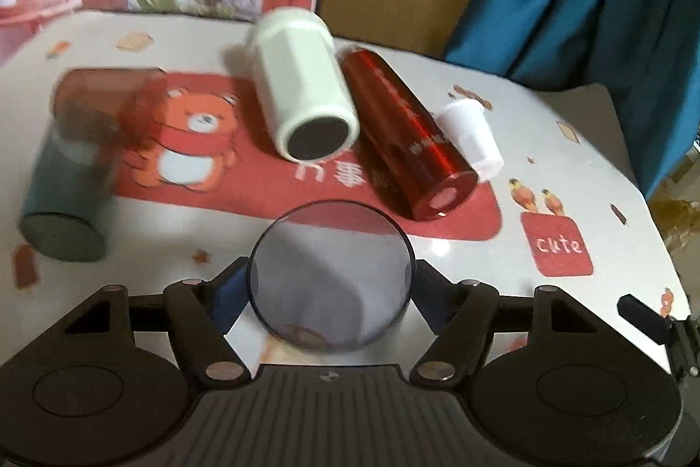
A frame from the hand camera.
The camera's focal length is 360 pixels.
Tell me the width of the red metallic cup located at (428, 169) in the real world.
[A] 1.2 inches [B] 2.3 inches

B

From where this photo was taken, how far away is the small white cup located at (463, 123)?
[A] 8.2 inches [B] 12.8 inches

B

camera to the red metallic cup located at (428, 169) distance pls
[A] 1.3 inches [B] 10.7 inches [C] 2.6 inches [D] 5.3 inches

B

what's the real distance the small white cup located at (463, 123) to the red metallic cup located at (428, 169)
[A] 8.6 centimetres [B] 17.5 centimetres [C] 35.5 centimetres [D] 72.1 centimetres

A

